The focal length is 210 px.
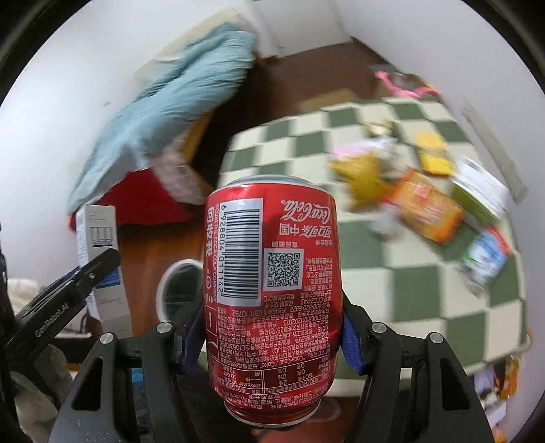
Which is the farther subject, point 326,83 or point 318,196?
point 326,83

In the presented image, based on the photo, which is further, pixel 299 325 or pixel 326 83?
pixel 326 83

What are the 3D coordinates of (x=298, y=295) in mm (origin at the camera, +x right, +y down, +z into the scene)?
(10, 24, 76)

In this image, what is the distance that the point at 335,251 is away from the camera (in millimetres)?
87

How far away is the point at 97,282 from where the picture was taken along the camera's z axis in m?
0.121

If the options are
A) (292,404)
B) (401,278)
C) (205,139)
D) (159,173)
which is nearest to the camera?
(292,404)

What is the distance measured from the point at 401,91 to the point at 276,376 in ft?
3.814

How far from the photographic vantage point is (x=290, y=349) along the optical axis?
0.071m

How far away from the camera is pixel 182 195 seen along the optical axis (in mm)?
847

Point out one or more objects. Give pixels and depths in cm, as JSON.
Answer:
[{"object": "red aluminium Coca-Cola can", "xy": [273, 286], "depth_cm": 7.4}]

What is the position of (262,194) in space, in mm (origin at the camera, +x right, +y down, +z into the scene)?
(-3, -14, 78)

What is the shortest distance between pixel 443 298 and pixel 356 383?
159 millimetres

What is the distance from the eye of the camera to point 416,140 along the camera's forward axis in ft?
1.021

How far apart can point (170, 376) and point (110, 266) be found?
0.449 ft

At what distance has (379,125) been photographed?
33.5cm

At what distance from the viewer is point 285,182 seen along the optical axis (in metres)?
0.079

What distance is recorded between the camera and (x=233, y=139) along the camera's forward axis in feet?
1.757

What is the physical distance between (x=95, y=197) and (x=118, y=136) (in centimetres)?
55.4
